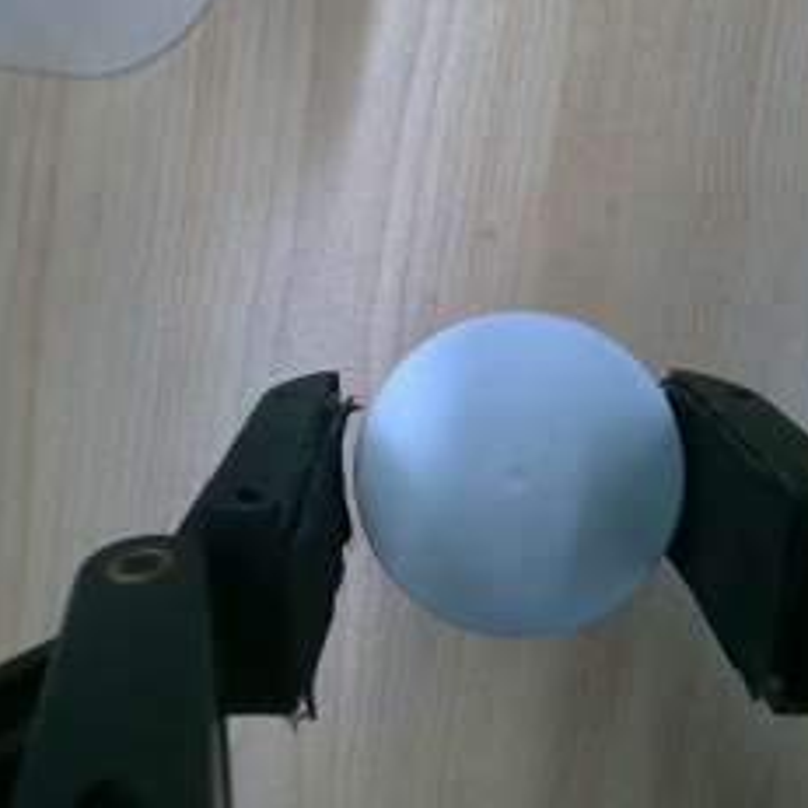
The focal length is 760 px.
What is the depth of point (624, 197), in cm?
14.1
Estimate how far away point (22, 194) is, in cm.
14.8
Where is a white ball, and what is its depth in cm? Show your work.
Location: (519, 452)
Edges: (406, 588), (634, 360)
Apparent size = √((634 − 406)² + (588 − 360)²) = 322 px
Physical size ≈ 3.8 cm
Distance from the camera = focal length × physical size / apparent size = 760 × 3.8 / 322 = 9.0 cm
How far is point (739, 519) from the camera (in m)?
0.080
